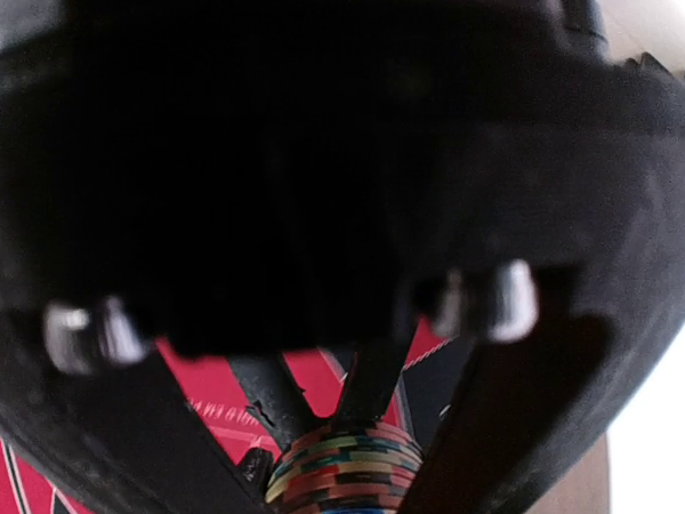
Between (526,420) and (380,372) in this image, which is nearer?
(526,420)

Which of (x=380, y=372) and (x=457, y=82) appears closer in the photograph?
(x=457, y=82)

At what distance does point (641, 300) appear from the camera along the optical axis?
28mm

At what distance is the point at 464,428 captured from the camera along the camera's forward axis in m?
0.045

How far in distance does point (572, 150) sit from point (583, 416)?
28 millimetres

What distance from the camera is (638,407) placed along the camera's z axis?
0.388 m

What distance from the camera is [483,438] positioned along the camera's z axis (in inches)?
1.65

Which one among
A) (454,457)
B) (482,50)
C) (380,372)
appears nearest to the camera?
(482,50)

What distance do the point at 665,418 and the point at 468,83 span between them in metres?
0.568

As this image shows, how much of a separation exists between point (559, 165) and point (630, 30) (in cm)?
58.5

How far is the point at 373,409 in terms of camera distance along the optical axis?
8.5 cm

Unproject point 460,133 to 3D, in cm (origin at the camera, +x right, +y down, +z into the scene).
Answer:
(0.7, -0.8, 2.2)

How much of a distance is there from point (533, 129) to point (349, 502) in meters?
0.065

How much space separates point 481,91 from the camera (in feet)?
0.071

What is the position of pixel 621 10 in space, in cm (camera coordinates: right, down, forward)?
(38.5, -34.0, 36.3)

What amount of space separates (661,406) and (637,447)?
7.1 centimetres

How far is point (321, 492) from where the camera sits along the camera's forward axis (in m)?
0.062

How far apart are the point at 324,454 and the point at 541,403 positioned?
0.048 metres

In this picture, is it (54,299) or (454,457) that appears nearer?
(54,299)

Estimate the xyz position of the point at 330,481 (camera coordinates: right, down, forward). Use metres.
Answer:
(-0.002, 0.041, 0.063)

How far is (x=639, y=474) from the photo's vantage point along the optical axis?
36.8cm

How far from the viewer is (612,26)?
38.3 centimetres

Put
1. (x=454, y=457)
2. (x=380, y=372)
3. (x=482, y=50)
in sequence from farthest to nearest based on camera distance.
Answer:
(x=380, y=372)
(x=454, y=457)
(x=482, y=50)
